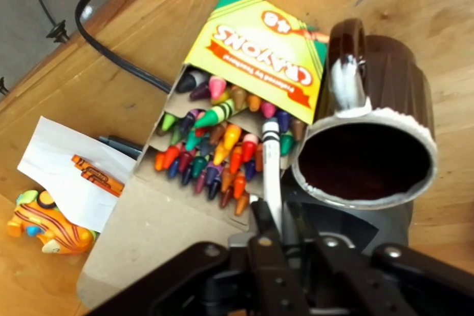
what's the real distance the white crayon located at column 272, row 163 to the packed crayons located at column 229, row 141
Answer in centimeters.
The white crayon located at column 272, row 163 and the packed crayons located at column 229, row 141 sit about 2.6 cm from each other.
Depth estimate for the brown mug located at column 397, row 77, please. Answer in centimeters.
Measured from the camera, the brown mug located at column 397, row 77 is 19.7 cm away.
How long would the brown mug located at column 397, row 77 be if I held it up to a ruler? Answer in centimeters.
The true length of the brown mug located at column 397, row 77, not its pixel size, is 10.2 cm.
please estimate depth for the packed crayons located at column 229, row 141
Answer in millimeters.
The range from the camera to the packed crayons located at column 229, row 141 is 199 mm.
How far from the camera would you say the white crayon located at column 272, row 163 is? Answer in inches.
Along the camera's viewing axis, the white crayon located at column 272, row 163 is 7.4 in out.
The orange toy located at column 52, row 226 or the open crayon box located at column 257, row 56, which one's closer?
When the open crayon box located at column 257, row 56 and the orange toy located at column 52, row 226 are compared by distance to the camera, the closer is the open crayon box.
